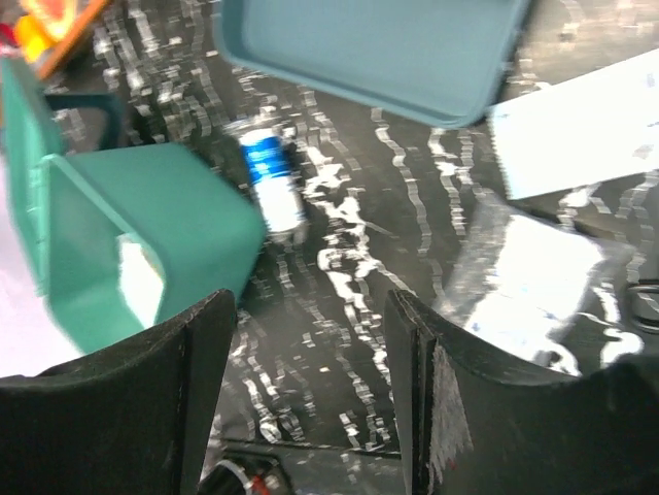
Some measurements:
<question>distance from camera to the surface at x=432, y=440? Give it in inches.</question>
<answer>3.5 inches.</answer>
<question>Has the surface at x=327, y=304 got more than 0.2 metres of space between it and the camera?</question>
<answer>Yes.</answer>
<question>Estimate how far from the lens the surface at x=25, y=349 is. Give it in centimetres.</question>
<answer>66.5 centimetres.</answer>
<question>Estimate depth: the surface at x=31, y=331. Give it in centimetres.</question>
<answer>67.5 centimetres.</answer>
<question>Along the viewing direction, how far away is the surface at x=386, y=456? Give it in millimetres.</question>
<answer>408 millimetres.</answer>
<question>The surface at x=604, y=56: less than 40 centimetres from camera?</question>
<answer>Yes.</answer>
